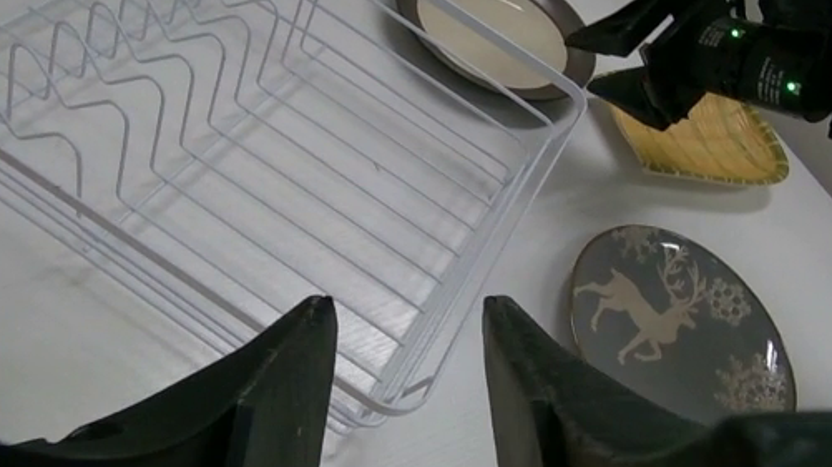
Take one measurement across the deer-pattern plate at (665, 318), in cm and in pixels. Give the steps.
True size ≈ 21.1 cm
Edge pixels: (576, 266), (794, 390)
Size in pixels = √((794 − 576)² + (390 − 266)²) = 251 px
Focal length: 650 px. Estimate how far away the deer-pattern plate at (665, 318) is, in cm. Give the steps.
Distance from the camera = focal length × true size / size in pixels = 650 × 21.1 / 251 = 54.6 cm
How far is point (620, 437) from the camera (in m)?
0.07
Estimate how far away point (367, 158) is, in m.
0.54
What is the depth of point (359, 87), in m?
0.58
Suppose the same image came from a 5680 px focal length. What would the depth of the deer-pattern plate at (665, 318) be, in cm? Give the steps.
Distance from the camera = focal length × true size / size in pixels = 5680 × 21.1 / 251 = 477.5 cm
